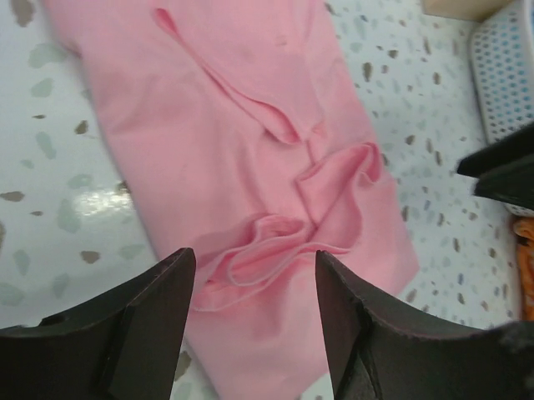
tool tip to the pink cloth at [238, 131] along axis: 142 millimetres
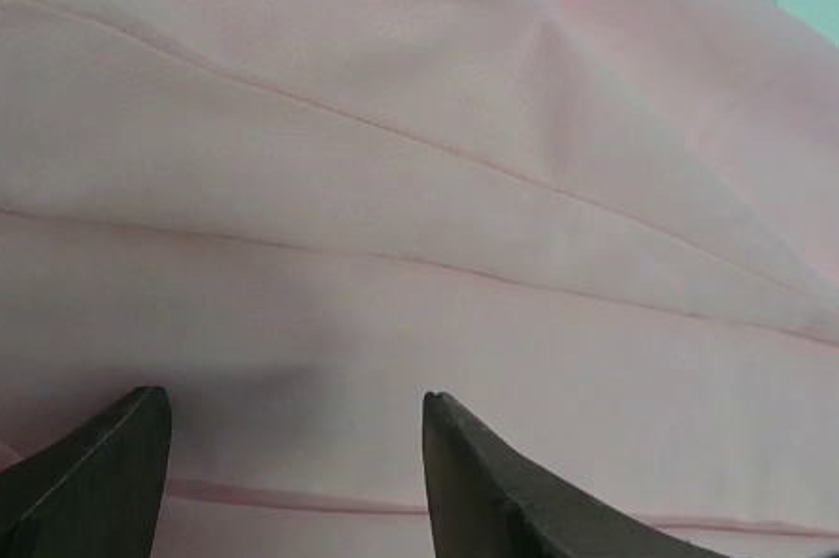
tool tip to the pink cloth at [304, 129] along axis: 49 millimetres
